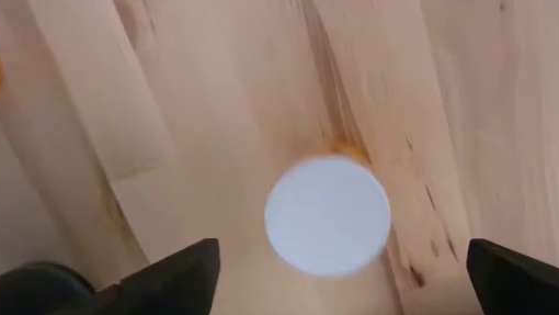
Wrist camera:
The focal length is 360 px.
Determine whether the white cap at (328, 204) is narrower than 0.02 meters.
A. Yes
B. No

B

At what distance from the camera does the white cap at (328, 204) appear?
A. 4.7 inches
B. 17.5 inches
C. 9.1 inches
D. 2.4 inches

A

